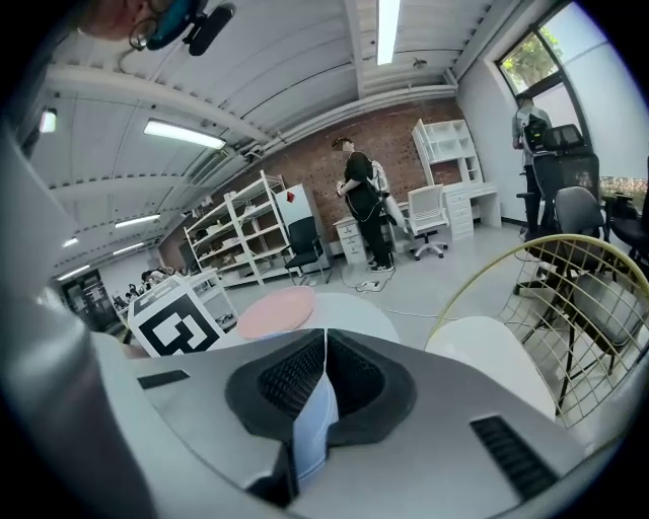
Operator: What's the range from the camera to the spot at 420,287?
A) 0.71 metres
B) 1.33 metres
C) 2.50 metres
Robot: B) 1.33 metres
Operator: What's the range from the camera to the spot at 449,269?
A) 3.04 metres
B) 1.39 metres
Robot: B) 1.39 metres
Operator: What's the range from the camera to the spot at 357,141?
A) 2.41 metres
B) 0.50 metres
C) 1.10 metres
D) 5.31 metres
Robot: A) 2.41 metres
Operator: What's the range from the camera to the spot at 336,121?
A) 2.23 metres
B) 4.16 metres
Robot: A) 2.23 metres
